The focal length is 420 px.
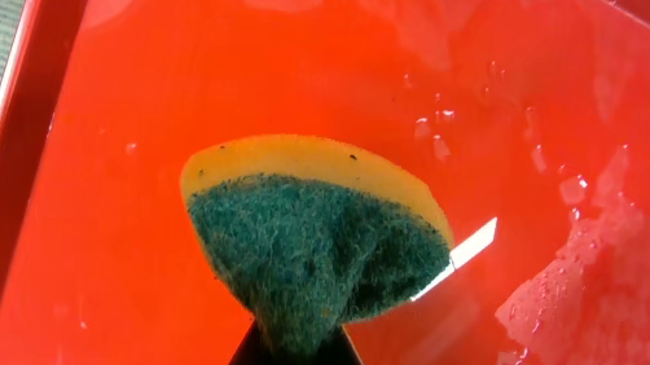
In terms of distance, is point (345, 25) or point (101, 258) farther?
point (345, 25)

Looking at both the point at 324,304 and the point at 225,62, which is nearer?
the point at 324,304

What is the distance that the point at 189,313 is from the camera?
0.536 ft

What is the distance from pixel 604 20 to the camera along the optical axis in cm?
24.8

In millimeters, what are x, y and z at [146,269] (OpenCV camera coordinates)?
(-68, 33, 156)

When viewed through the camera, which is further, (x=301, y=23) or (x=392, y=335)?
(x=392, y=335)

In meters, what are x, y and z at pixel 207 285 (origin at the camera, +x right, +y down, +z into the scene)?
(-0.047, 0.041, 0.166)

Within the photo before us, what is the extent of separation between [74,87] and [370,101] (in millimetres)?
120

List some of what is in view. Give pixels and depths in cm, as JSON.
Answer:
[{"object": "sponge", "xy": [317, 240], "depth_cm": 6.7}]

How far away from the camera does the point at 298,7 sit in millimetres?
177

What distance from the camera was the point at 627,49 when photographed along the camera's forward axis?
25.6 cm

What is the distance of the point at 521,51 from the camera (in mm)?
225

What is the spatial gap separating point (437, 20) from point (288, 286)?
17.7 centimetres

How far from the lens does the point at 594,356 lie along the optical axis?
0.25 meters

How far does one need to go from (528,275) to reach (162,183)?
0.19m

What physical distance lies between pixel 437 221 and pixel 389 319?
2.03 inches

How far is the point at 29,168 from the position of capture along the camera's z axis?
13.8cm

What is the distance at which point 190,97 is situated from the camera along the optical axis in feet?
0.53
